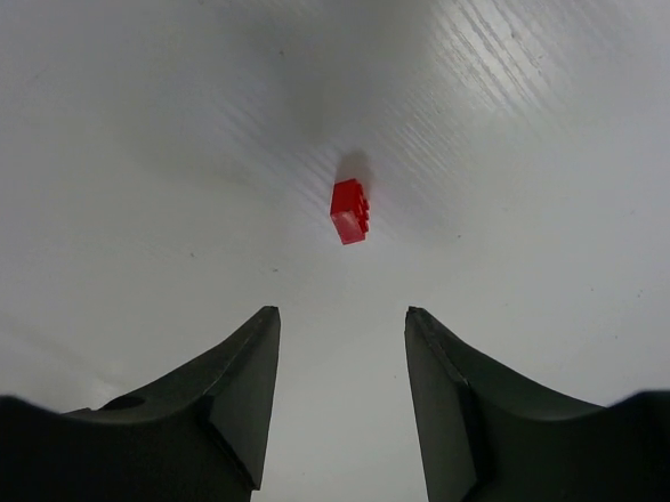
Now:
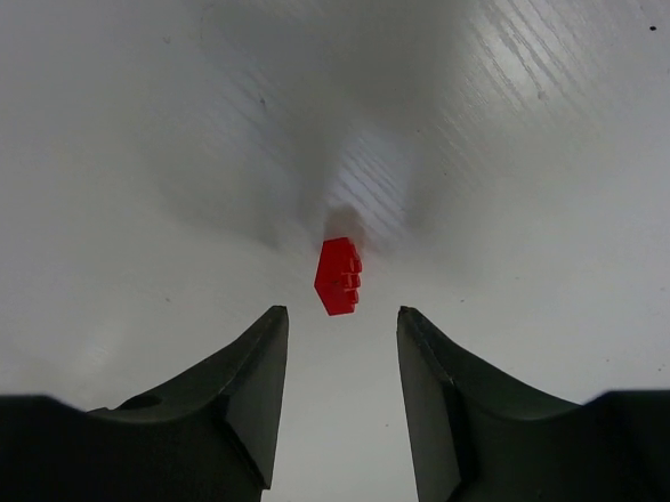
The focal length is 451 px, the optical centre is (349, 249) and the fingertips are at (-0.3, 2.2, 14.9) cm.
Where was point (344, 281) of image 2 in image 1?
[356, 213]
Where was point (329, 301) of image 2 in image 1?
[342, 230]
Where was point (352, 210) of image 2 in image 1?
[361, 153]
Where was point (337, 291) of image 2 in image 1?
[350, 221]
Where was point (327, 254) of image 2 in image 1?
[338, 193]
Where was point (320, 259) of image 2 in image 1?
[333, 197]
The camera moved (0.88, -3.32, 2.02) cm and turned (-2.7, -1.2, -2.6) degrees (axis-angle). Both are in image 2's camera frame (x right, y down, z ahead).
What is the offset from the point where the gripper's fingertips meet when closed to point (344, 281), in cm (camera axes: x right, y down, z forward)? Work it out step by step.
Match in image 1: (356, 213)
Lens distortion: small
With the camera's turn undone = (356, 213) rotated by (2.7, 1.2, 2.6) degrees = (368, 192)
Disparity in y = 192 - 281 = -89 px
Pixels from centre = 192 - 249 = -57 px
Depth = (focal length * move down - pixels from centre * move ahead) / disparity = (451 * (-3.32) - (-57) * 2.02) / (-89) = (-1497.32 - (-115.14)) / (-89) = -1382.18 / (-89) = 15.5 cm
Right of the camera = (x - centre x) * depth / focal length = (344 - 349) * 15.5 / 451 = -0.2 cm
Down from the camera = (y - centre y) * depth / focal length = (281 - 249) * 15.5 / 451 = 1.1 cm
Offset = (right, down, depth) - fingertips = (-0.2, 1.1, 15.5) - (-0.3, 2.2, 14.9) = (0.1, -1.1, 0.6) cm
Between the fingers? maybe
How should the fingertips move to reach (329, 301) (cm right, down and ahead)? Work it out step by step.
Match in image 1: (342, 230)
Lens distortion: small
With the camera's turn undone = (342, 230) rotated by (2.7, 1.2, 2.6) degrees = (353, 209)
Disparity in y = 209 - 301 = -92 px
Pixels from centre = 209 - 249 = -40 px
Depth = (focal length * move down - pixels from centre * move ahead) / disparity = (451 * (-3.32) - (-40) * 2.02) / (-92) = (-1497.32 - (-80.8)) / (-92) = -1416.52 / (-92) = 15.4 cm
Right of the camera = (x - centre x) * depth / focal length = (329 - 349) * 15.4 / 451 = -0.7 cm
Down from the camera = (y - centre y) * depth / focal length = (301 - 249) * 15.4 / 451 = 1.8 cm
Offset = (right, down, depth) - fingertips = (-0.7, 1.8, 15.4) - (-0.3, 2.2, 14.9) = (-0.4, -0.4, 0.5) cm
Between the fingers? maybe
